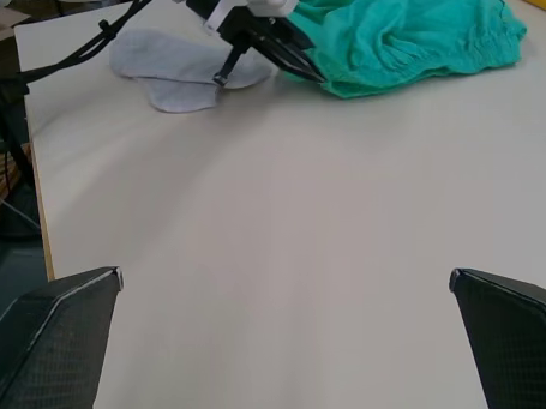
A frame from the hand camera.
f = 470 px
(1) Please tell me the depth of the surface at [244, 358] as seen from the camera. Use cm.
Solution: about 24.5 centimetres
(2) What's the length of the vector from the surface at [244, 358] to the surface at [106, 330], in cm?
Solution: about 16.3 centimetres
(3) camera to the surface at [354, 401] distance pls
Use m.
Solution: about 0.222 metres
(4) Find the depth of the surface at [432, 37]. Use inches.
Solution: about 18.8 inches
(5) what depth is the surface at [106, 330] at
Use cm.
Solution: about 9.3 centimetres
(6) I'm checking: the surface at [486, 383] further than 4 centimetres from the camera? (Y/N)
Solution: Y
